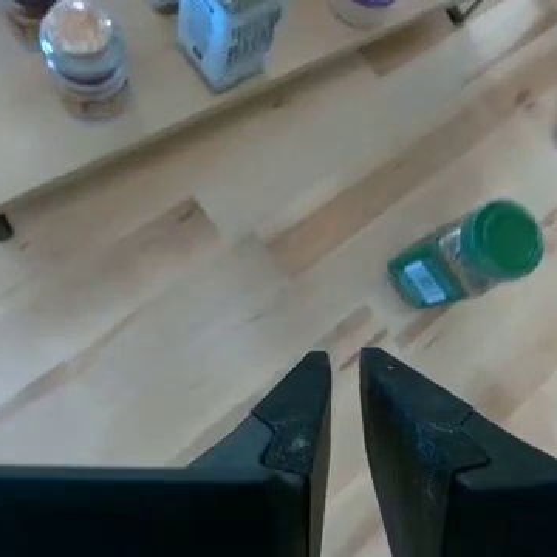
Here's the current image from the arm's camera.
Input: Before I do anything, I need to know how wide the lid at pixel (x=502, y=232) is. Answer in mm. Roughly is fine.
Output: Around 44 mm, I'd say.
